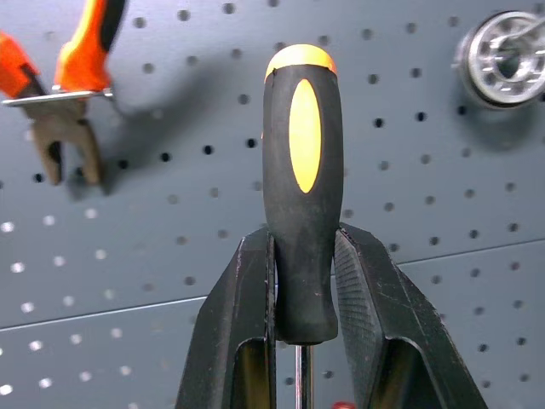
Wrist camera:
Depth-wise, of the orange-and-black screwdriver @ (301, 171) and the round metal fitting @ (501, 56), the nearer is the orange-and-black screwdriver.
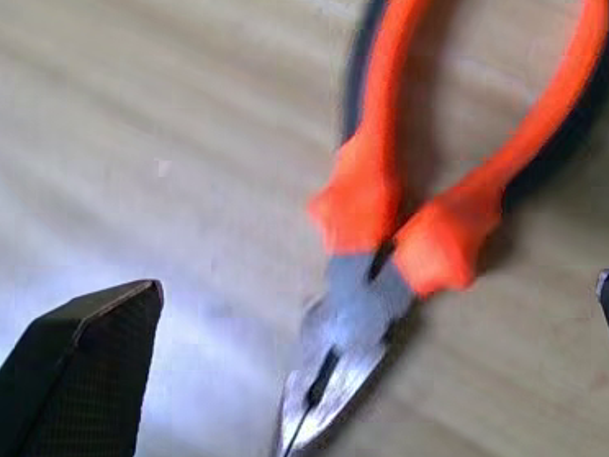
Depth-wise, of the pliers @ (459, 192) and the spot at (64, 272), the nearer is the pliers @ (459, 192).
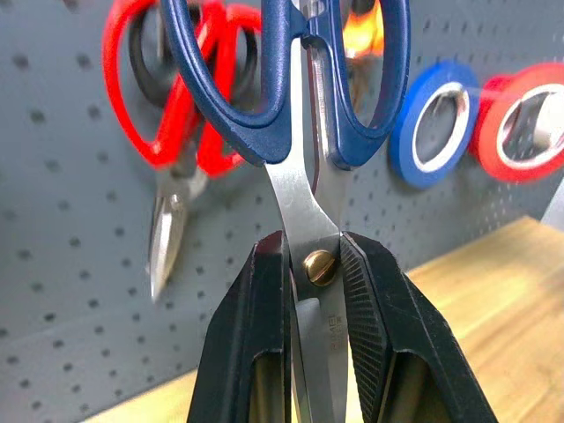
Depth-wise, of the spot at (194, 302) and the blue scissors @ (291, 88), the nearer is the blue scissors @ (291, 88).
